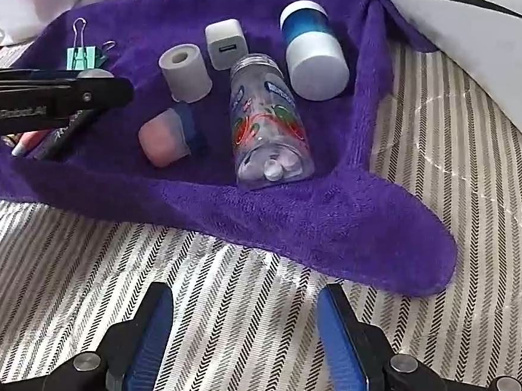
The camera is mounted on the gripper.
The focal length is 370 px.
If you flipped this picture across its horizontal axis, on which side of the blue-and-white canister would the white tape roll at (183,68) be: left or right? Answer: left
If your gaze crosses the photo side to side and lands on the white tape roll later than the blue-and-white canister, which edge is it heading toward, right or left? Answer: left
